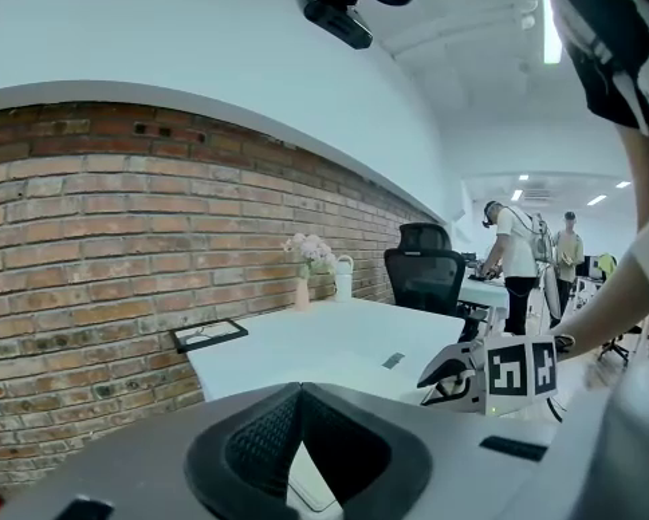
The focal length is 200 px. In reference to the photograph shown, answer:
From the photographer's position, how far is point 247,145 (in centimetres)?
66.1

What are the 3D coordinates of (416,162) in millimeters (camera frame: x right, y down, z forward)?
(794, -842, 1629)

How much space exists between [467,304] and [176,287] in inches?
68.04

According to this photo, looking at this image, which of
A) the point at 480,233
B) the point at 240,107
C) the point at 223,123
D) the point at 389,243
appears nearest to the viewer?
the point at 240,107

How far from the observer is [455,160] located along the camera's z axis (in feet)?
8.711

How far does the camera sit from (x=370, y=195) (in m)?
1.325

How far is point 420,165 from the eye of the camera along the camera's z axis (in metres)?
1.723

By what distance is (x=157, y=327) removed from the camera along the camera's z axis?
0.448 metres

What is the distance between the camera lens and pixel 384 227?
1.481 m

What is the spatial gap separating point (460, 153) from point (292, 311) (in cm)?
333.5

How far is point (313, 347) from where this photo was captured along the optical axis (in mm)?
477

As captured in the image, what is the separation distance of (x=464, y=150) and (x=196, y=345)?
369.2 centimetres

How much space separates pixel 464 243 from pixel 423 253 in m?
3.749

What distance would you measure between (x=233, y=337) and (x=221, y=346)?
0.052 meters

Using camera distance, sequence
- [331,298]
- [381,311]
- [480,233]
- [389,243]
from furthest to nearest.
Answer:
[480,233]
[389,243]
[331,298]
[381,311]

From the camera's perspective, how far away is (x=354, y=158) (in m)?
0.924

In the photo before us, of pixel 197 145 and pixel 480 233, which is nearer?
pixel 197 145

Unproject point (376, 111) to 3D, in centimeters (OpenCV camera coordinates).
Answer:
(32.9, -90.6, 110.6)

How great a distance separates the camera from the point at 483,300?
126.2cm

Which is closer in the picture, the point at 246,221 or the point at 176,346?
the point at 176,346

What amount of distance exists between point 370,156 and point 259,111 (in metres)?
0.672

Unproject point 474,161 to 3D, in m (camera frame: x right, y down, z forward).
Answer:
(2.160, -1.449, 2.508)

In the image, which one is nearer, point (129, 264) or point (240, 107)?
point (129, 264)
